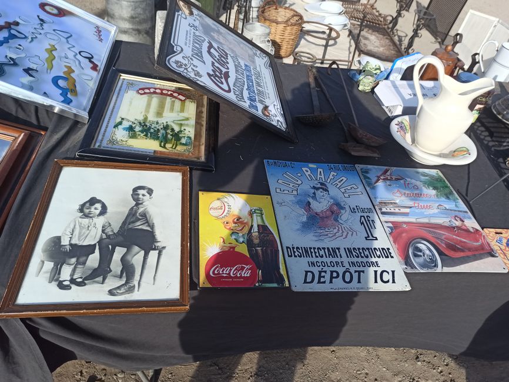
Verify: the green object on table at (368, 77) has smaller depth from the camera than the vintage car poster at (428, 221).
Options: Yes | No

No

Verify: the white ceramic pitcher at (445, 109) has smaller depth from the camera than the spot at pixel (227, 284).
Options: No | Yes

No

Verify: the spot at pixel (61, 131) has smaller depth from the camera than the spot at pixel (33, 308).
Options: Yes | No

No

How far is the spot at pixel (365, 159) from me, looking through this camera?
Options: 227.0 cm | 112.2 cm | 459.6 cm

112.2 cm

